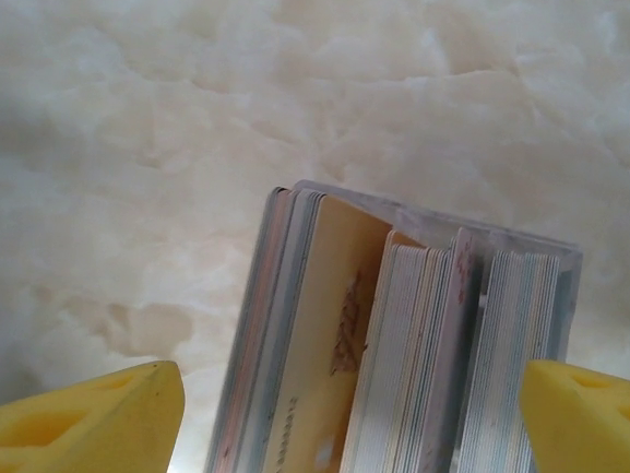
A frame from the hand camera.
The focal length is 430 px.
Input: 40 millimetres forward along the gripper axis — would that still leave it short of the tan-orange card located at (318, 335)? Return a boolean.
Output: false
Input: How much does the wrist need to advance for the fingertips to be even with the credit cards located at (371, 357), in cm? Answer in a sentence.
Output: The approach-axis offset between the TCP and the credit cards located at (371, 357) is 2.6 centimetres.
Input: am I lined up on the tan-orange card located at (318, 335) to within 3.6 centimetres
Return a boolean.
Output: true
